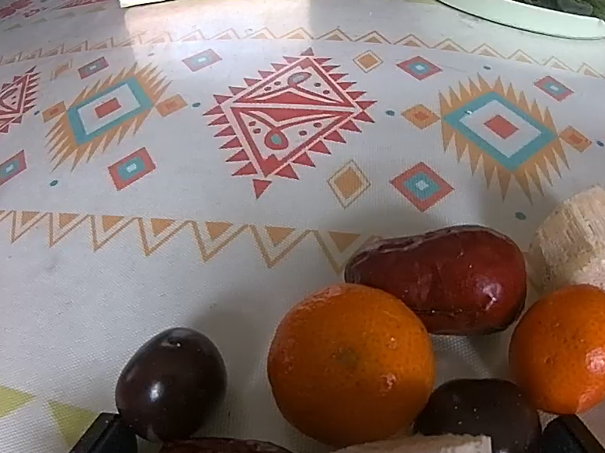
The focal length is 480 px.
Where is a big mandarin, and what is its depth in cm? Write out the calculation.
Location: (352, 367)
Endpoints: (267, 377), (431, 350)
Span in the image = sqrt((431 - 267)**2 + (377 - 350)**2) = 166 px
True span ~ 3.5 cm
Depth = focal length * true span / span in the image = 480 * 3.5 / 166 = 10.1 cm
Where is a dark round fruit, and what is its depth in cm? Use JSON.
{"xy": [171, 385], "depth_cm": 9.8}
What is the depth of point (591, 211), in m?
0.120
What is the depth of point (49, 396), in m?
0.118
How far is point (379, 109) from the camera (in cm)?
19.6
